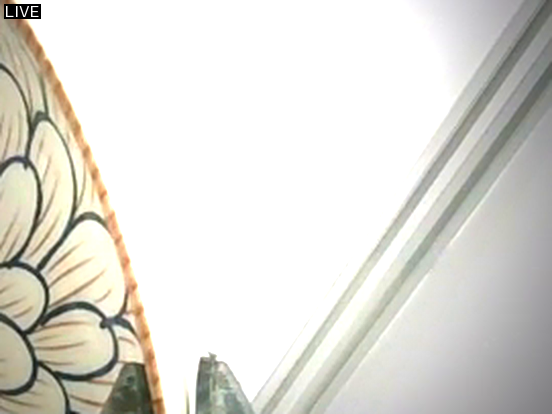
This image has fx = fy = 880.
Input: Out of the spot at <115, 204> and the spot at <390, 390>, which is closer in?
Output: The spot at <115, 204> is in front.
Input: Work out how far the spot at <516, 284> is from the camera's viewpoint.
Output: Looks like 48.4 cm.
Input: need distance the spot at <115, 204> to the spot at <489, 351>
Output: approx 39.7 cm
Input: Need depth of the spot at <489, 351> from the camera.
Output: Roughly 48.2 cm.
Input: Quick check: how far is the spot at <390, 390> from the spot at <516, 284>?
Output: That's roughly 9.9 cm.
